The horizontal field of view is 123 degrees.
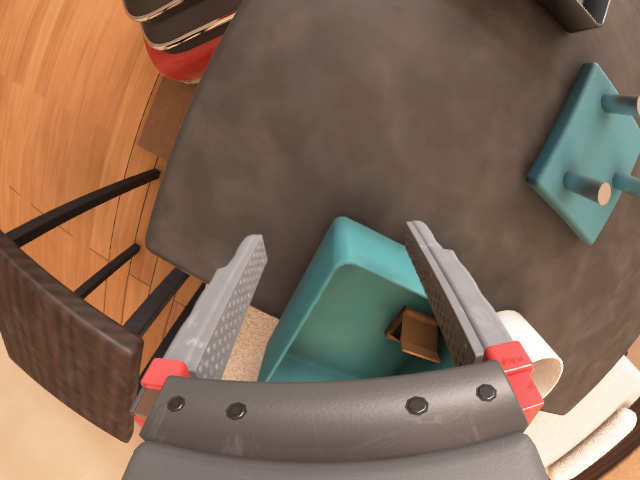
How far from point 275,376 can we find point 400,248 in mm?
184

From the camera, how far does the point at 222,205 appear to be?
0.866ft

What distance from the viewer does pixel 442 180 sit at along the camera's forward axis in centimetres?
24.7

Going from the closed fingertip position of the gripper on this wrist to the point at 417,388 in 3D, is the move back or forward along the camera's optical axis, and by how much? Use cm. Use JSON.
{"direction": "back", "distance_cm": 11.4}

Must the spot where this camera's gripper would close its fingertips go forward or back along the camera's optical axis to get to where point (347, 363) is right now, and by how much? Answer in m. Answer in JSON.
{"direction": "forward", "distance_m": 0.162}

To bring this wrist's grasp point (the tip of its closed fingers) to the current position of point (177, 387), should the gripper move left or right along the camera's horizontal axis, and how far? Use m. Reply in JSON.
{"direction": "left", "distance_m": 0.042}

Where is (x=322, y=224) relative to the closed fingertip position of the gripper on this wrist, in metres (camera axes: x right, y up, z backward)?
(-0.006, 0.015, -0.100)

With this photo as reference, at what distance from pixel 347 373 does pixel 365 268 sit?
0.693 feet

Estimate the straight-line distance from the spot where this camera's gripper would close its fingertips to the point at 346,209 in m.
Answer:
0.099

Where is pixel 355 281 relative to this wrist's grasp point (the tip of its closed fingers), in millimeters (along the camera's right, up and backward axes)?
(26, -40, -118)

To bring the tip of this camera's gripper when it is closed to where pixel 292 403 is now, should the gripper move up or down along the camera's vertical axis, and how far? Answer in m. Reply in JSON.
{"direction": "down", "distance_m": 0.033}

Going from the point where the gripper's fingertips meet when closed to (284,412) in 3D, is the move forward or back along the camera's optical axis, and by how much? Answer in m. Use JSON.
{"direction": "back", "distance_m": 0.115}

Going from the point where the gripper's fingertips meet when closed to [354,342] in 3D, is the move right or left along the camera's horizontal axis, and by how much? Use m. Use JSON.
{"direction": "right", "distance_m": 0.030}

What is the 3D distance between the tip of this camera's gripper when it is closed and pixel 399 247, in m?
0.108

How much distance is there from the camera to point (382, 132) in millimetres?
234

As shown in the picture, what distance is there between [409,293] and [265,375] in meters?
0.161

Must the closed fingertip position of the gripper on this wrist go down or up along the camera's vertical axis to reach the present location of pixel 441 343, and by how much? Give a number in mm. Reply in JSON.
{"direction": "down", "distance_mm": 106}

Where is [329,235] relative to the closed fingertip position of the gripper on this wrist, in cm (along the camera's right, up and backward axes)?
(0.0, 0.4, -7.7)

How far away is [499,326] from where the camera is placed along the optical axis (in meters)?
0.078

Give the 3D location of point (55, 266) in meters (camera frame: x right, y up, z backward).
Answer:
(-1.504, -0.151, -1.218)
